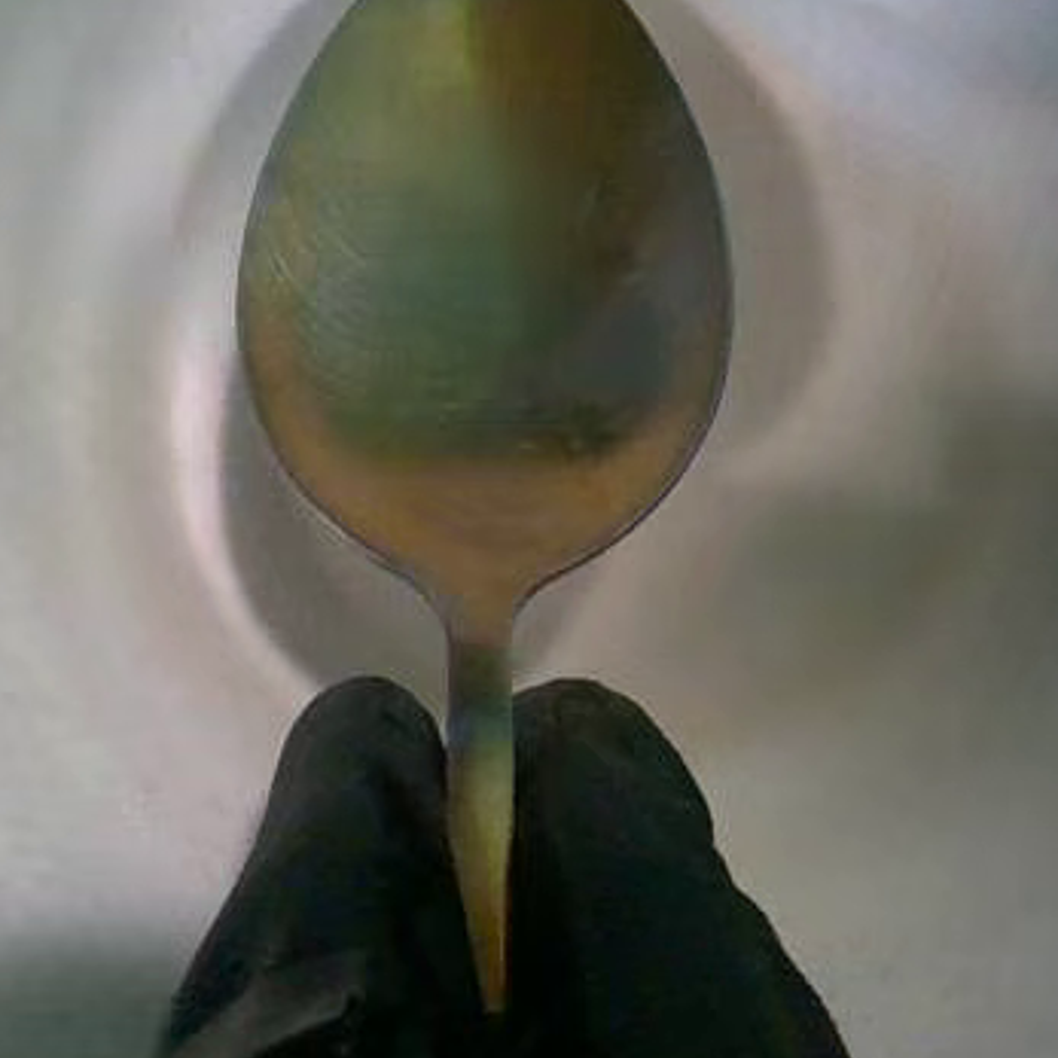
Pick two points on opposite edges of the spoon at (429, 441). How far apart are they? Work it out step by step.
True size ≈ 3.8 cm
Opposite edges: (250, 378), (642, 516)
Apparent size = √((642 − 250)² + (516 − 378)²) = 416 px
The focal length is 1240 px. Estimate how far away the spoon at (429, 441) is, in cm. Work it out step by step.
Distance = focal length × true size / apparent size = 1240 × 3.8 / 416 = 11.3 cm
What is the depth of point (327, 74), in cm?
11.2
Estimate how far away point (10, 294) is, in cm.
13.1
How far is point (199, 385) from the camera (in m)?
0.134
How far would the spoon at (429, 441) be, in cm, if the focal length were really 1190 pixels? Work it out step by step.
Distance = focal length × true size / apparent size = 1190 × 3.8 / 416 = 10.9 cm
